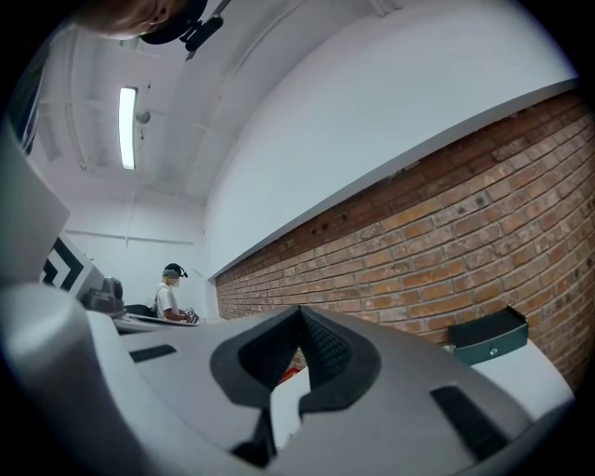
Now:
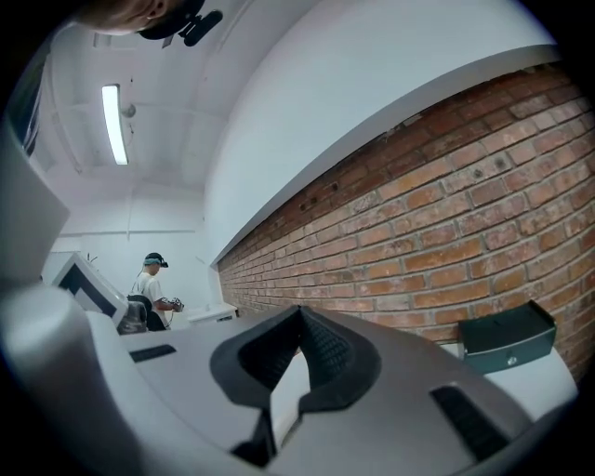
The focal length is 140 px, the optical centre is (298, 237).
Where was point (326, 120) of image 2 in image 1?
[342, 162]
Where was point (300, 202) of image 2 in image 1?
[312, 227]
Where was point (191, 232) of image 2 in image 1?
[190, 245]
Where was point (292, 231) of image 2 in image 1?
[302, 253]
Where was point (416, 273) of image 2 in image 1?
[411, 289]
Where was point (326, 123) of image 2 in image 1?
[342, 165]
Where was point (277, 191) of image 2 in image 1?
[294, 218]
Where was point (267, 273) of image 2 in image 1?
[274, 290]
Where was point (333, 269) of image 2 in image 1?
[341, 287]
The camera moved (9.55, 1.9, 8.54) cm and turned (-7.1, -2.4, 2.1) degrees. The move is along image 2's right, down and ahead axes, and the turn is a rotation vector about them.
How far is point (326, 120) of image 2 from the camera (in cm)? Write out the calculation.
In image 1: (342, 162)
Lens distortion: too large to triangulate
Depth: about 38.7 cm
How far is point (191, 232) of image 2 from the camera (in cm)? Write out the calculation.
In image 1: (190, 245)
Lens distortion: too large to triangulate
Depth: about 242.0 cm
